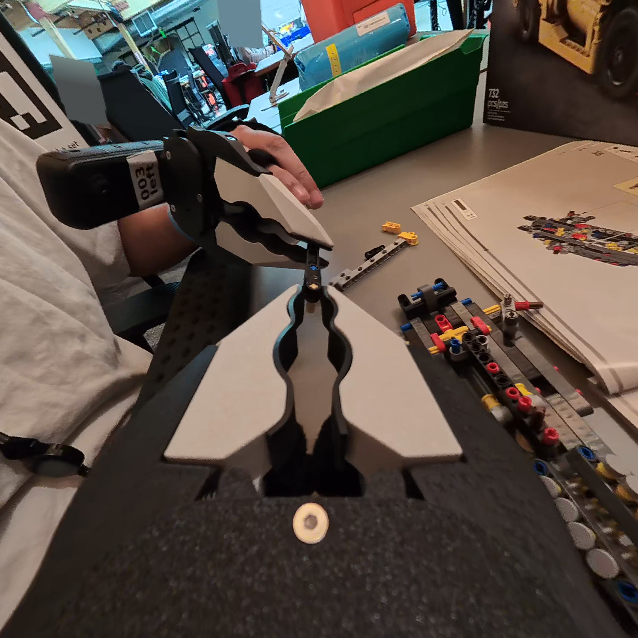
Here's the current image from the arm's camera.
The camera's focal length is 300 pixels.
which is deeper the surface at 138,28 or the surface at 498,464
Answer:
Farther: the surface at 138,28
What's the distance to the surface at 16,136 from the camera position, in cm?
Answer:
I'd say 30.4 cm.
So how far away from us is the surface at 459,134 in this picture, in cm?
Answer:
About 44.8 cm from the camera.
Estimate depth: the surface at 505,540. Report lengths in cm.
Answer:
About 5.1 cm.
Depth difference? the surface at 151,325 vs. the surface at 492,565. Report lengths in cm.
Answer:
It's 39.0 cm deeper.
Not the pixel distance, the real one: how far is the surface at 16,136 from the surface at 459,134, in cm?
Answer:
Roughly 55.1 cm in a straight line.
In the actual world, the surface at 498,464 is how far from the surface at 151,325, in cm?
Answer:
Approximately 46.9 cm.
